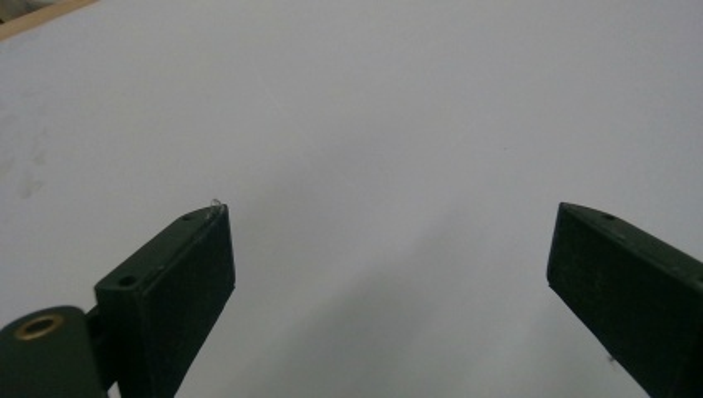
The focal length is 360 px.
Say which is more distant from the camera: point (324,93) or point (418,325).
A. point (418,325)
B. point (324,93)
B
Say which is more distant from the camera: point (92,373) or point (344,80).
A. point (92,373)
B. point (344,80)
B
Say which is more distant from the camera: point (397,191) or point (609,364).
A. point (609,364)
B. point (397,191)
B
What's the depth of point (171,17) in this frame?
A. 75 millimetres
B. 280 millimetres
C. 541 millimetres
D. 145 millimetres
B
